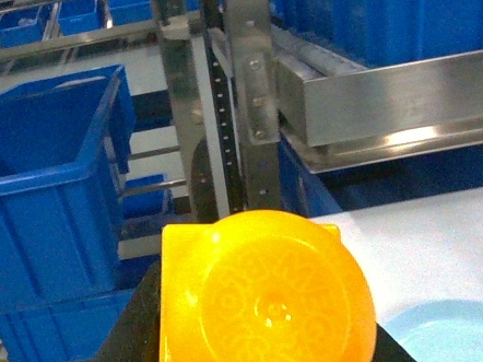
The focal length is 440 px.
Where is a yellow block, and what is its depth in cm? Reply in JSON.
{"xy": [267, 343], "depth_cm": 6.1}
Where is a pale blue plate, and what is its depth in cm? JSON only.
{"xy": [473, 346], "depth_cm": 35.9}
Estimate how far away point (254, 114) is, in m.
0.558
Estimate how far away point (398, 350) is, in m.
0.072
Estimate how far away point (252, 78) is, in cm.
53.3
